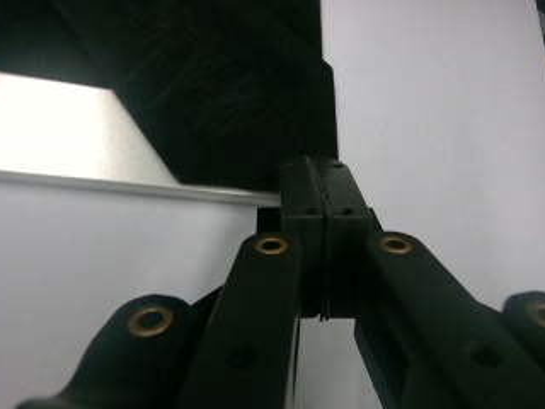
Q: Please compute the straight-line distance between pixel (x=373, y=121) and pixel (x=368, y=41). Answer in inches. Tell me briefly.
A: Approximately 1.6 inches.
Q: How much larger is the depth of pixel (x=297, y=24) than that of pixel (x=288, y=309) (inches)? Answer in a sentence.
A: Pixel (x=297, y=24) sits 3.7 inches further back.
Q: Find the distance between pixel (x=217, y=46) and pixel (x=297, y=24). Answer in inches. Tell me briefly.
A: Estimated: 1.4 inches.
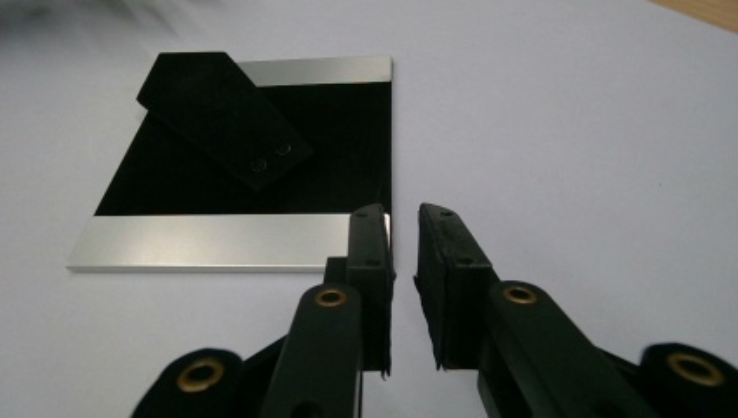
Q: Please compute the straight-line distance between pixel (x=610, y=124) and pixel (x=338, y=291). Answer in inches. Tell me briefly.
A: Approximately 8.7 inches.
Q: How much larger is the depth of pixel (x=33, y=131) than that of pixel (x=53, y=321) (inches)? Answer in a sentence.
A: Pixel (x=33, y=131) sits 2.8 inches further back.
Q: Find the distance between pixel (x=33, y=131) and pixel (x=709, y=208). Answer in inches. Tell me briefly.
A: Estimated: 15.6 inches.
